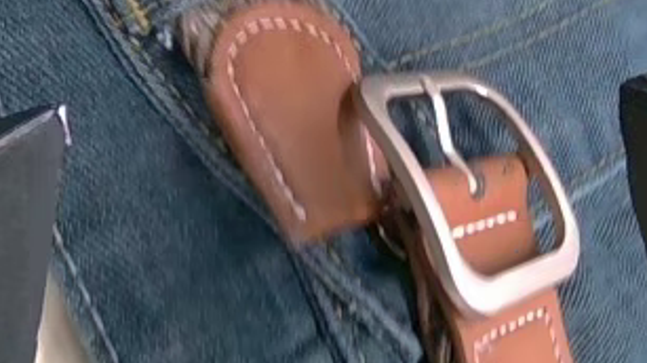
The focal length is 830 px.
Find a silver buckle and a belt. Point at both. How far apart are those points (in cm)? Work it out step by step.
Silver buckle: pixel (479, 294), depth ≈ 12.7 cm
Belt: pixel (306, 125), depth ≈ 13.6 cm
Difference across the image ≈ 3.7 cm
Depth difference = 13.6 - 12.7 = 0.9 cm
Straight-line distance = sqrt(difference across the image^2 + depth difference^2) = sqrt(3.7^2 + 0.9^2) = 3.8 cm
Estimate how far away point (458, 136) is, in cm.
15.3
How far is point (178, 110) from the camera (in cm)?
13.2
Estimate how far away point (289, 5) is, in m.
0.143
